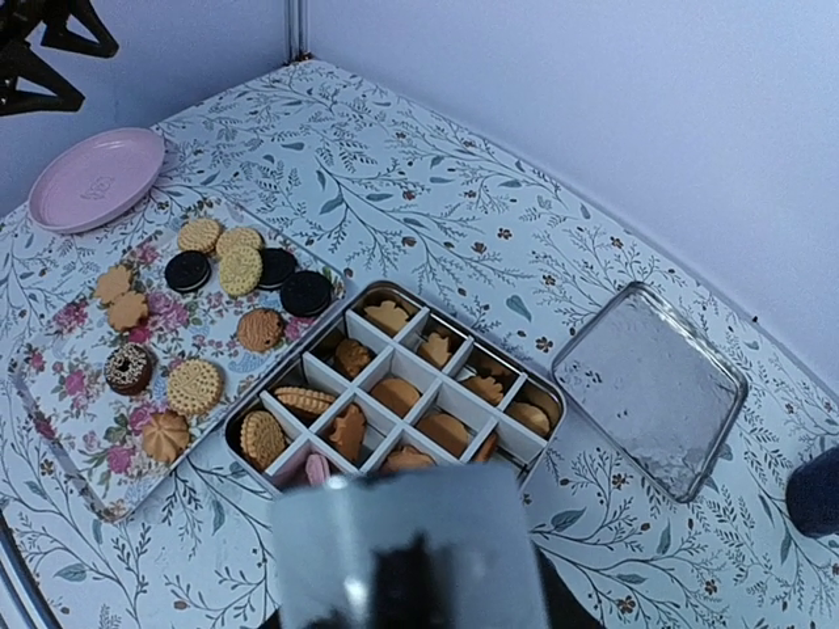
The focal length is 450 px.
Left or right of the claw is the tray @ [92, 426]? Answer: Left.
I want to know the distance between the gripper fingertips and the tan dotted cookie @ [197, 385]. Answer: Approximately 29cm.
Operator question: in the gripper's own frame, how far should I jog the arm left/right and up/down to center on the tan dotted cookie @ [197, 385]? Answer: Left: 18cm, down: 10cm.
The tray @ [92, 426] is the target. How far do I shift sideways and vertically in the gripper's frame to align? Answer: Left: 28cm, down: 13cm.
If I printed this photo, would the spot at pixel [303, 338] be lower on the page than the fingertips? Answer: No.
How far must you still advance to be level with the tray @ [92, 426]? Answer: Approximately 17cm.
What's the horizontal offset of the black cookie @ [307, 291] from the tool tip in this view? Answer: Left: 10cm.
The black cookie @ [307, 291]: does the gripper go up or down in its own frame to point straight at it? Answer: Down.
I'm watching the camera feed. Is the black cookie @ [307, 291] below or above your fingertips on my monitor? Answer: Above.
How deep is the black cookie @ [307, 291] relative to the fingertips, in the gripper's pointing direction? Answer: Approximately 30cm.
